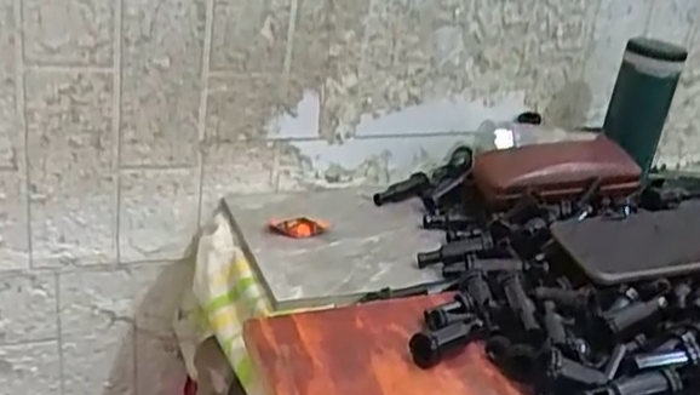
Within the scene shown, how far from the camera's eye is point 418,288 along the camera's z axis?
603 mm

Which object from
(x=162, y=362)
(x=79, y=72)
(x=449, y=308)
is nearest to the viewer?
(x=449, y=308)

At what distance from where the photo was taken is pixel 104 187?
705 mm

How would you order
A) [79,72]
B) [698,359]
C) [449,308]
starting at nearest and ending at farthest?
[698,359] → [449,308] → [79,72]

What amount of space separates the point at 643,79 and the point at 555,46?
0.101 meters

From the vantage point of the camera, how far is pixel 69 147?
67.8 cm

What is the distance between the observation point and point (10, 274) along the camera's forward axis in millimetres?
705

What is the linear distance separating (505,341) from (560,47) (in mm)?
408

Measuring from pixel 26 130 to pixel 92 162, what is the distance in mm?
66

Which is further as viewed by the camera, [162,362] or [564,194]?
[162,362]

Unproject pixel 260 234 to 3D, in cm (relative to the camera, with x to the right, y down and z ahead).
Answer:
(-8.3, 3.4, 68.0)

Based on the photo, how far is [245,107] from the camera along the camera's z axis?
0.715 metres

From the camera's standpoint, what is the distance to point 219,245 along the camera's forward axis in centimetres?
67.9

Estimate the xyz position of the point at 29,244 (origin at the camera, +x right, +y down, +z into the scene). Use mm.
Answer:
(-306, 45, 699)

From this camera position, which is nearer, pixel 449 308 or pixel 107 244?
pixel 449 308

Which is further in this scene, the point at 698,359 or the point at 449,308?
the point at 449,308

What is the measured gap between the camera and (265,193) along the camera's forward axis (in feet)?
2.493

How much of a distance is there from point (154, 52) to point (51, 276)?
245 mm

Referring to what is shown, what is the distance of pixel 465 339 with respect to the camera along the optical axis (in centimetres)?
53.3

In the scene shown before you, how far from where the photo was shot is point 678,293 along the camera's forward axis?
562 mm

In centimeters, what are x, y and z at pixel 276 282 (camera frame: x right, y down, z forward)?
(-6.1, 7.1, 61.0)

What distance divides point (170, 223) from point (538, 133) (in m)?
0.399

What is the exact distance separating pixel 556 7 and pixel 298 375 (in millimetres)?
495
